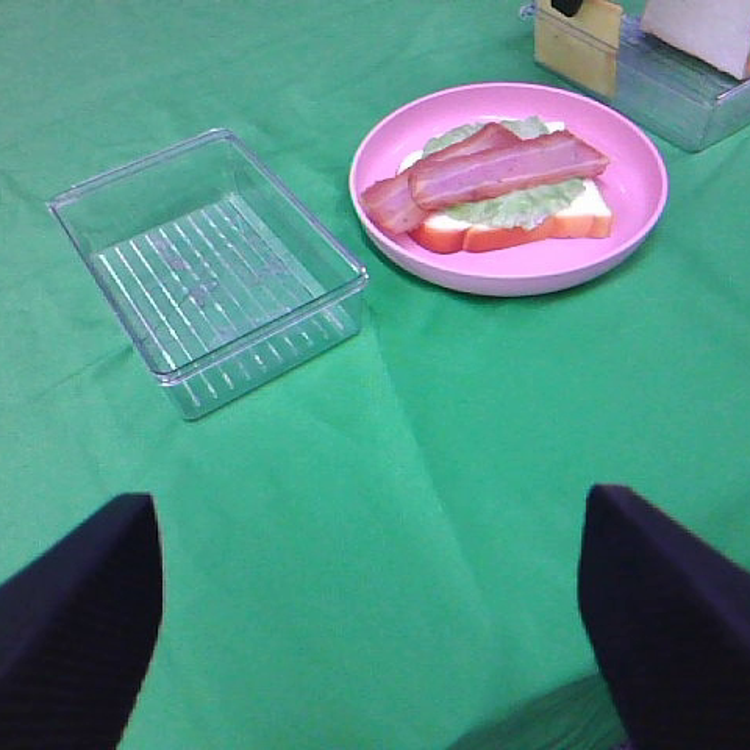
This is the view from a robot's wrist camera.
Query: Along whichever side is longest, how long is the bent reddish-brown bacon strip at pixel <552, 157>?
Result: about 13.4 cm
